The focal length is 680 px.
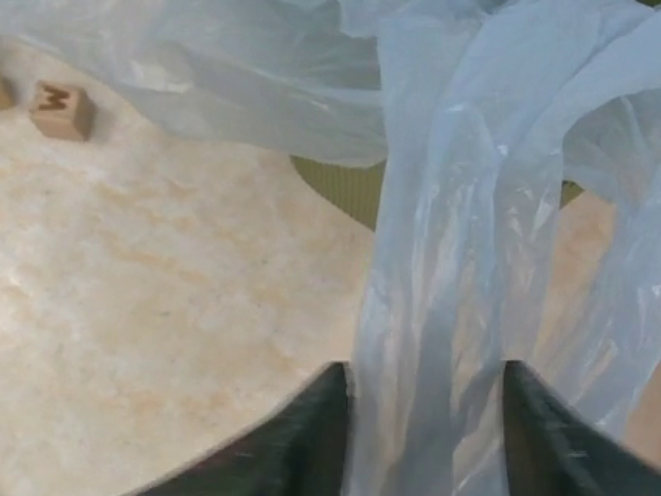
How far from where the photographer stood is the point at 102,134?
20.95 inches

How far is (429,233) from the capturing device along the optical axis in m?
0.138

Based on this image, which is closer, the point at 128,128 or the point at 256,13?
the point at 256,13

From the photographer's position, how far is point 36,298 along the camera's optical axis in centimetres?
49.7

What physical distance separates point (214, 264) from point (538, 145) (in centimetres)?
38.8

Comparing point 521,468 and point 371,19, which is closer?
point 521,468

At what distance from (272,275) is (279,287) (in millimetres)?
11

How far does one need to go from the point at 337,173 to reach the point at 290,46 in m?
0.260

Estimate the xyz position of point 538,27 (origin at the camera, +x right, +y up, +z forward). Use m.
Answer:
(0.047, 0.050, 0.148)

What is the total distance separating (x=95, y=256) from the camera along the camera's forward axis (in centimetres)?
50.6

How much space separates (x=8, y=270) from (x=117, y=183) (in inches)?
3.67

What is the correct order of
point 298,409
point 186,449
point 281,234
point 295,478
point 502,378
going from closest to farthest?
point 295,478
point 298,409
point 502,378
point 186,449
point 281,234

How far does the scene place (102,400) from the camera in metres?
0.478

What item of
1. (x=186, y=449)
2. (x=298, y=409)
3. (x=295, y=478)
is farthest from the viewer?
(x=186, y=449)

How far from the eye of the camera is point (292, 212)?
51.7cm

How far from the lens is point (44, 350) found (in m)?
0.488

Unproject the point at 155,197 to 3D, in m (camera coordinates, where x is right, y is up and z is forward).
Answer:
(-0.124, 0.036, 0.519)

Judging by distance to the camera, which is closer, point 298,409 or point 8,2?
point 298,409

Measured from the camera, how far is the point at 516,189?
0.142 metres

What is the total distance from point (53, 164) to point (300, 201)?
0.176 meters

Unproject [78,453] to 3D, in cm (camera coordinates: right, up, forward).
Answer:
(-16.3, -13.5, 46.8)

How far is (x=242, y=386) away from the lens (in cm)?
48.1

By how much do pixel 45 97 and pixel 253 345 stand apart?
222mm
